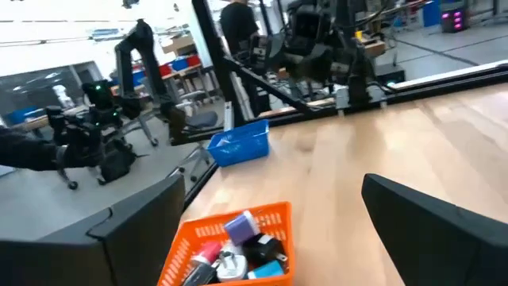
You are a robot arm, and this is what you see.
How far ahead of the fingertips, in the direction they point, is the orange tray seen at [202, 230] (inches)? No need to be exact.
7 inches
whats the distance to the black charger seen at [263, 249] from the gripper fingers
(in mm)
204 millimeters
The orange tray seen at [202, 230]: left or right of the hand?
left
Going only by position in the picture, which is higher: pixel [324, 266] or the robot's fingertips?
the robot's fingertips
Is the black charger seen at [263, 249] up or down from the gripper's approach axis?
down
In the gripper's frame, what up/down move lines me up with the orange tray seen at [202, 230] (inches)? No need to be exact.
down: 7 inches
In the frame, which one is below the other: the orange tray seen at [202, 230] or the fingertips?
the orange tray seen at [202, 230]
